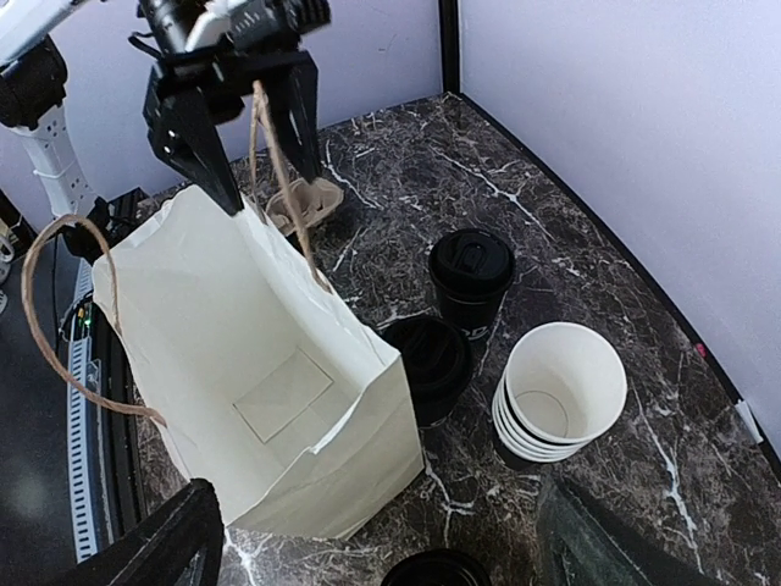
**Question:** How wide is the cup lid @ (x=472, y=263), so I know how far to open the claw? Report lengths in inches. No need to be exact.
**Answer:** Looks like 3 inches.

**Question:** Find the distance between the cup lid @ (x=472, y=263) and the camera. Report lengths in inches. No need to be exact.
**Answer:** About 16 inches.

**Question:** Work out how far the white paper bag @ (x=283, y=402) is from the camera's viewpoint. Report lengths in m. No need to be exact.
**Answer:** About 0.46 meters from the camera.

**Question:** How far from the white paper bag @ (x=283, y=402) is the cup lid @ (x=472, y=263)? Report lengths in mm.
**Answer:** I get 261 millimeters.

